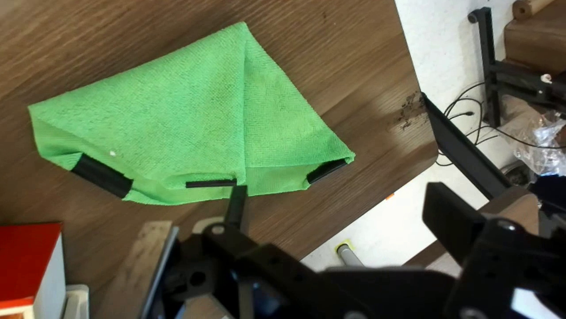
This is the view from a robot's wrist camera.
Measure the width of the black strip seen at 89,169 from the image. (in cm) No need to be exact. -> About 2 cm across.
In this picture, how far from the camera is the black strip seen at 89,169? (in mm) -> It's about 285 mm away.
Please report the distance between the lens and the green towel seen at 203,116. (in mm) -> 283 mm from the camera.
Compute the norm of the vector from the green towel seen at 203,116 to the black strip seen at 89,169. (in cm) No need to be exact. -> Straight line: 11 cm.
